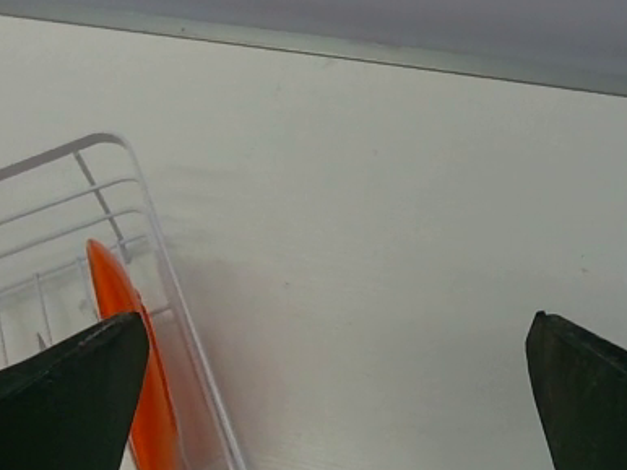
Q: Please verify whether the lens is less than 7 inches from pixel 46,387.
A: yes
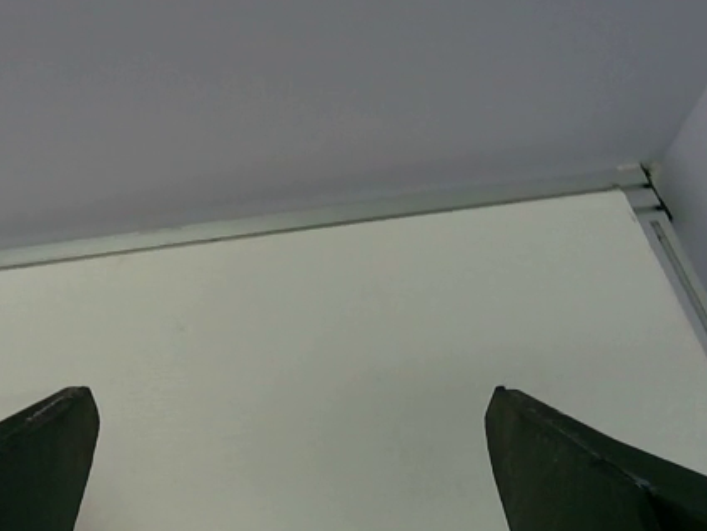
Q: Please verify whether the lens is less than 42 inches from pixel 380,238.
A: yes
